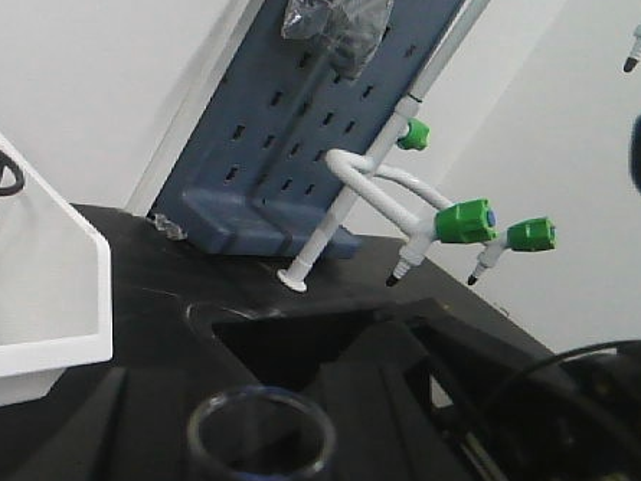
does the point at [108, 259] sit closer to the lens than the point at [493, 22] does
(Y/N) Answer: Y.
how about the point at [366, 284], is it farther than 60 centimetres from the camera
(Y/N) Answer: Y.
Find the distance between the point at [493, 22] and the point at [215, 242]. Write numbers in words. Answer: Sixty-eight centimetres.
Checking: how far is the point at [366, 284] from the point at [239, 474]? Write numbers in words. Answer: One hundred four centimetres.
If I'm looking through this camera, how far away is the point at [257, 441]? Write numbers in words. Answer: Ten centimetres.
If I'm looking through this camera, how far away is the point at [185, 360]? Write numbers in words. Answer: Sixty-two centimetres.
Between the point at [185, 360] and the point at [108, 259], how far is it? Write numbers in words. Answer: Nineteen centimetres.
